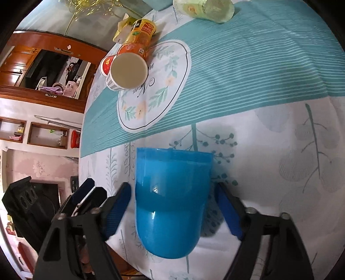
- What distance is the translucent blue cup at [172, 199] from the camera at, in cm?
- 8.8 cm
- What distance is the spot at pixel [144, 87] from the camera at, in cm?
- 21.7 cm
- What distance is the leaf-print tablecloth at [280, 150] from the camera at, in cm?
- 8.5 cm
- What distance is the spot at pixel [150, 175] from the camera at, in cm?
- 9.2 cm
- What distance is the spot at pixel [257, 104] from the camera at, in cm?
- 10.1 cm
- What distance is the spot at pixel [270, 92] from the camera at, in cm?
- 9.2 cm
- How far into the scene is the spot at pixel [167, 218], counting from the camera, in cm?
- 8.8 cm
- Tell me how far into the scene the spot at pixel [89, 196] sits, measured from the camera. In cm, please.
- 12.3 cm
